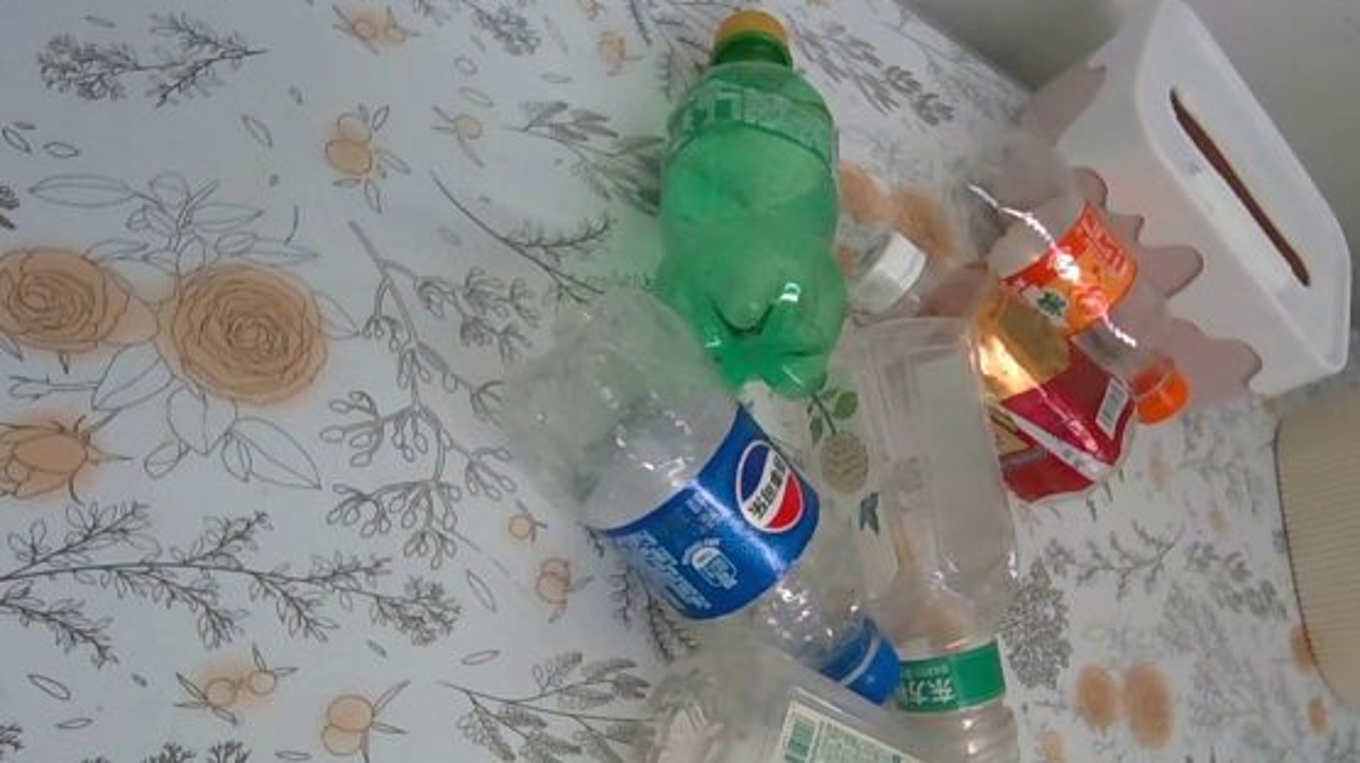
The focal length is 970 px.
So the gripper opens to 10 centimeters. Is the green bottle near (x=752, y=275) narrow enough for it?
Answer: yes
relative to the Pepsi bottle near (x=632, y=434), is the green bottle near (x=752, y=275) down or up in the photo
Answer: up
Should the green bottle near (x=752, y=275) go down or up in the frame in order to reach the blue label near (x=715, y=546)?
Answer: down
